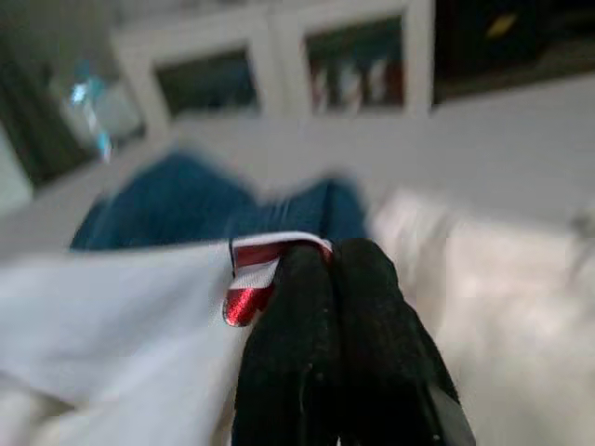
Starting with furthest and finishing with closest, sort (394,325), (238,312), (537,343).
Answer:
(537,343) > (238,312) > (394,325)

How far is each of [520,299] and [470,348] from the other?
0.158 ft

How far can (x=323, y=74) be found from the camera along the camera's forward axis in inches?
38.50

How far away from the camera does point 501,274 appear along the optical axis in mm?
243

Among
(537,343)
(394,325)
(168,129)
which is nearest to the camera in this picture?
(394,325)

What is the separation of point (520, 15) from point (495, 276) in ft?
3.065

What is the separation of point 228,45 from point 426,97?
1.655ft

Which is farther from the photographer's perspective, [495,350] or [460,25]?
[460,25]

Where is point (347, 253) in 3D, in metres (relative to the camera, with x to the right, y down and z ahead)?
(0.011, 0.008, 0.084)

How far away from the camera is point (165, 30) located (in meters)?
0.864

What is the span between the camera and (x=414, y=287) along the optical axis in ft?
0.792

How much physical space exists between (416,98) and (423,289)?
0.825m

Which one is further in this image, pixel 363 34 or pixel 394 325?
pixel 363 34

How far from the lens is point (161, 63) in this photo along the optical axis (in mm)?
894

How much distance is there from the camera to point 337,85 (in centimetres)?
99.7

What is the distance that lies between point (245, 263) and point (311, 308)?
30 mm

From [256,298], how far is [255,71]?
91.0cm

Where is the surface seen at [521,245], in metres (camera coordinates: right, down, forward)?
(0.156, 0.019, 0.260)

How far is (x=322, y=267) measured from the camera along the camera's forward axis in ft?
0.257

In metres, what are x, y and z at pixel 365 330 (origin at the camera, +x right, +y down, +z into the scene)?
(0.011, 0.019, 0.062)

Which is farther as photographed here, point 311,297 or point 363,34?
point 363,34

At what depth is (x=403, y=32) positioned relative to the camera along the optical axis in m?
0.878

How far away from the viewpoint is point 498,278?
24.1 cm
